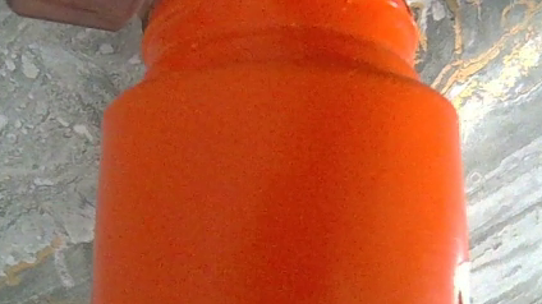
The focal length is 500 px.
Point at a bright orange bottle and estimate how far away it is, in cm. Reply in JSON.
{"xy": [280, 207], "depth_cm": 5.9}
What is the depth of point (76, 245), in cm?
13.4
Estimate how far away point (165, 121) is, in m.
0.063
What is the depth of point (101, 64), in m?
0.119
